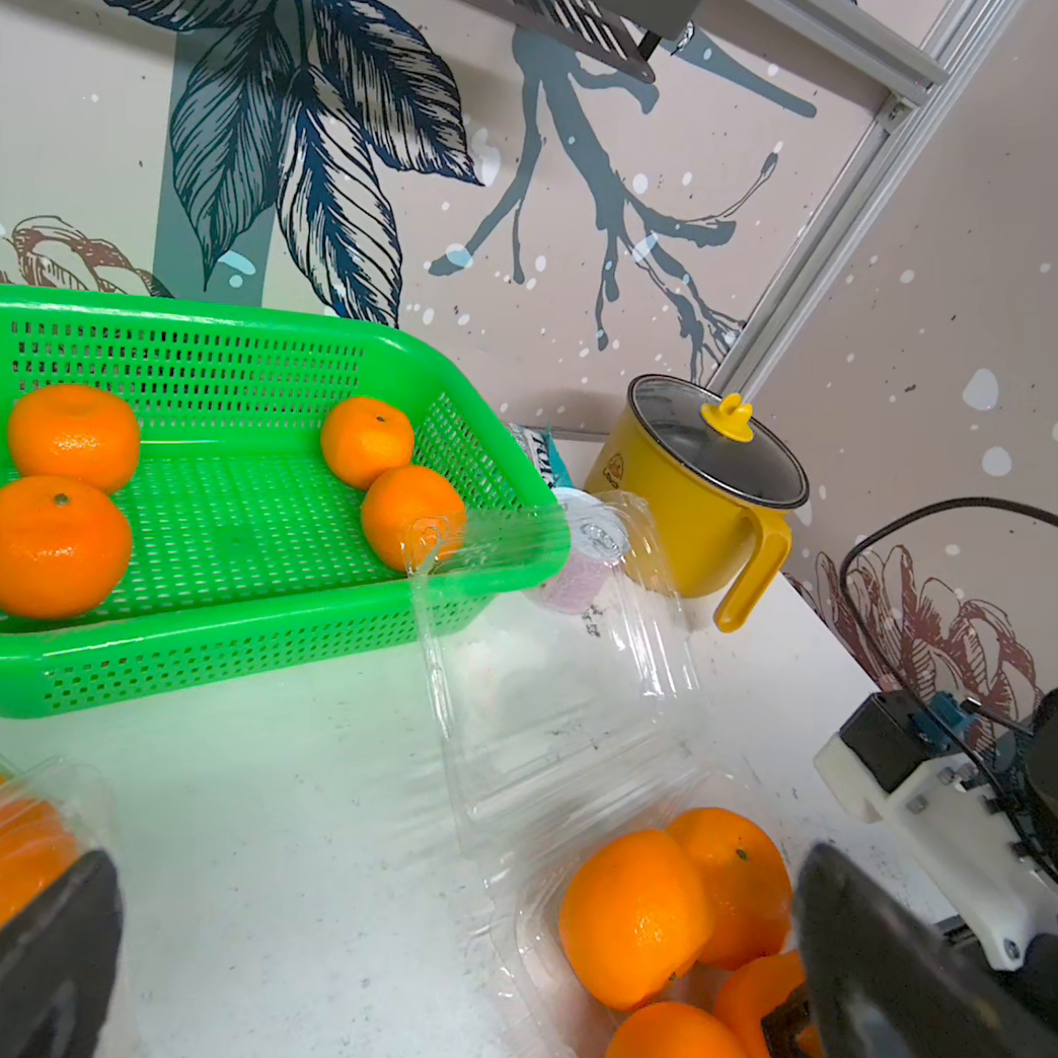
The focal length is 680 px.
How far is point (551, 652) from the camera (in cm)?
50.8
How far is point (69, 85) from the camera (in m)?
0.438
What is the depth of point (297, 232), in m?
0.554
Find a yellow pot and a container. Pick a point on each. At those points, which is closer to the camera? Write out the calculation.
Yellow pot: at (689, 454), depth ≈ 54.4 cm
Container: at (581, 753), depth ≈ 44.9 cm
Depths: 44.9 < 54.4
Answer: container
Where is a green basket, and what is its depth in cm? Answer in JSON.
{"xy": [223, 411], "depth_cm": 52.4}
